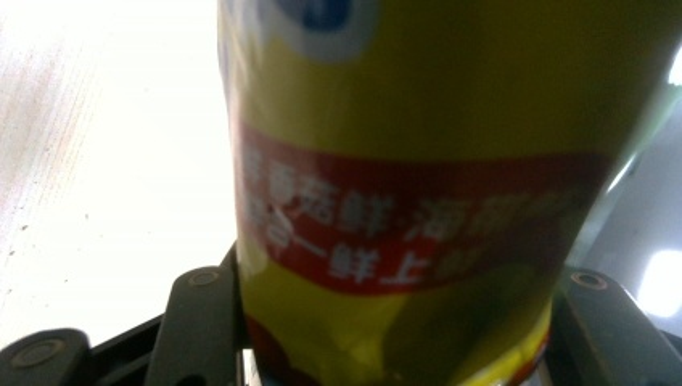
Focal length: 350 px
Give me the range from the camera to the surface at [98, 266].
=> Roughly 8.6 inches.
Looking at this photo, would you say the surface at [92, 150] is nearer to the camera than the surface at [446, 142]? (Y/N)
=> N.
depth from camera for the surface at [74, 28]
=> Roughly 6.4 inches.
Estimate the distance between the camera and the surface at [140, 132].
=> Roughly 8.2 inches.
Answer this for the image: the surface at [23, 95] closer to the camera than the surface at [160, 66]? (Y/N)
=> Y.
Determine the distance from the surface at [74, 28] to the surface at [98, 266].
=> Roughly 5.4 inches.
